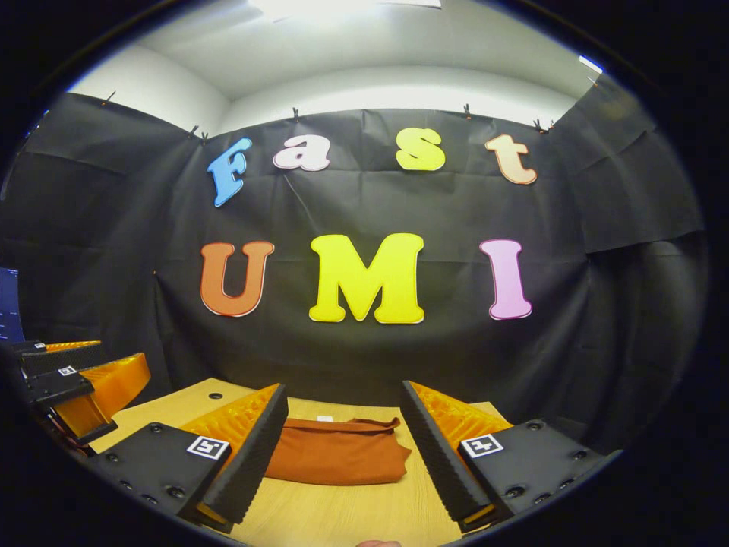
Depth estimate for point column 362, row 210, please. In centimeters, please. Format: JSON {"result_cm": 80}
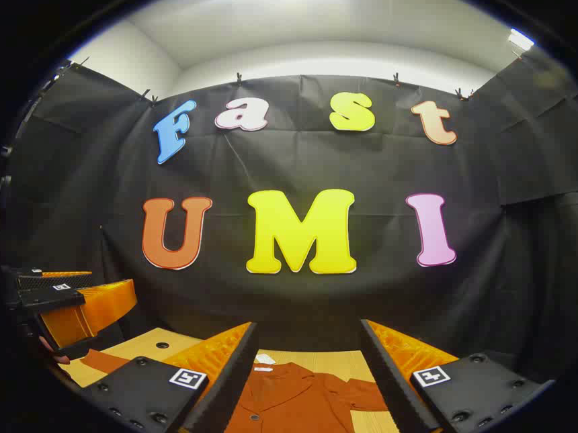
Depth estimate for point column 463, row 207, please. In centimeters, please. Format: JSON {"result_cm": 68}
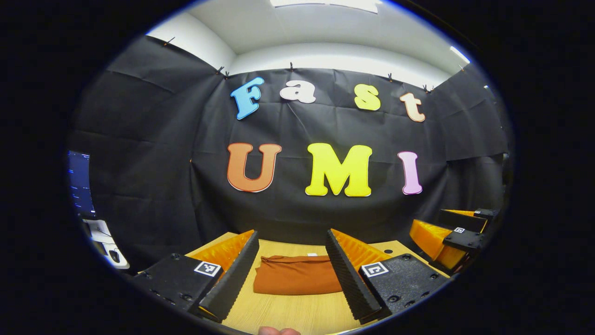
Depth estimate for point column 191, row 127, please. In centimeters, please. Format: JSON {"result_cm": 78}
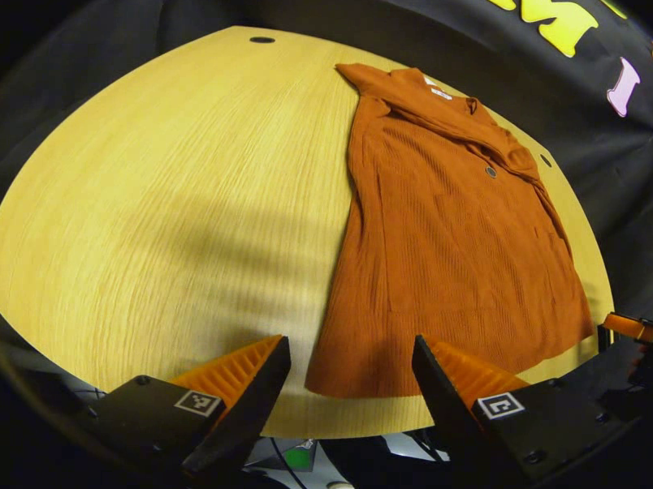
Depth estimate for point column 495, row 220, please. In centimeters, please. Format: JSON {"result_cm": 25}
